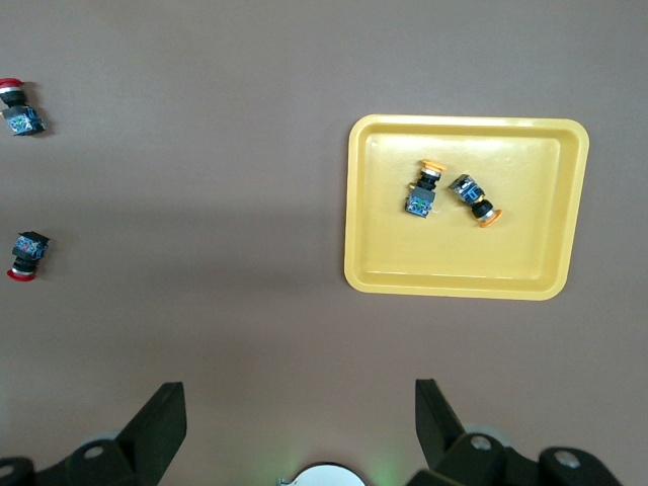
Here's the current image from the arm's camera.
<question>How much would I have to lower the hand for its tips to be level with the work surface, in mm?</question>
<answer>458</answer>
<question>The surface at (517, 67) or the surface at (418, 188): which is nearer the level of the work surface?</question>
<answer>surface at (517, 67)</answer>
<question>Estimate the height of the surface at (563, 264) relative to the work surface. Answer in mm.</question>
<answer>19</answer>
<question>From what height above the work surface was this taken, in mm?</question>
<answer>602</answer>
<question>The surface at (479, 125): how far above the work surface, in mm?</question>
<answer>20</answer>
